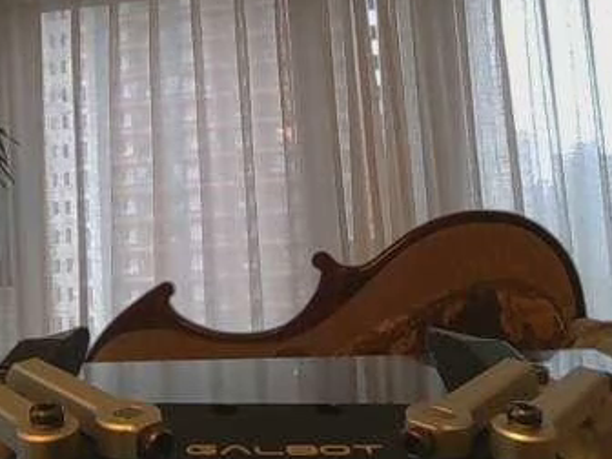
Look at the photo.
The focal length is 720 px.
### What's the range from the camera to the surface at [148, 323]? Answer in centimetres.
Around 248.3 centimetres.

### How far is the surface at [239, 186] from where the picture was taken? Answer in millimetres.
Around 3087 millimetres.

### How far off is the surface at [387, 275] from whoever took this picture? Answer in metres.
Around 2.414 metres.

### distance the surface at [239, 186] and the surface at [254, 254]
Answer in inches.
Around 11.8 inches.

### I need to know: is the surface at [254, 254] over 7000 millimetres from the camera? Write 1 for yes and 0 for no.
0

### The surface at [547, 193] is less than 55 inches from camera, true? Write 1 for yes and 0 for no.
0

